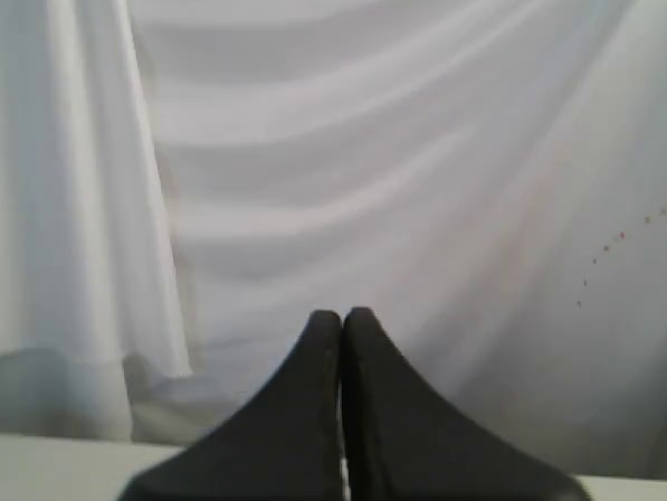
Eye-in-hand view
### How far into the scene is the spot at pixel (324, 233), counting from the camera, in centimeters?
74.8 centimeters

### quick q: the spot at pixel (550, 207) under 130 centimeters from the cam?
Yes

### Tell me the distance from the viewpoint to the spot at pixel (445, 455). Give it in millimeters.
66 millimeters

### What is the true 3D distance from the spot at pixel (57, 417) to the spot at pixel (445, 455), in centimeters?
85.0 centimeters

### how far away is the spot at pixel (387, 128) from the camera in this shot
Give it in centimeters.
71.3 centimeters

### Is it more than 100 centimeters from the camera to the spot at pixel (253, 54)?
No

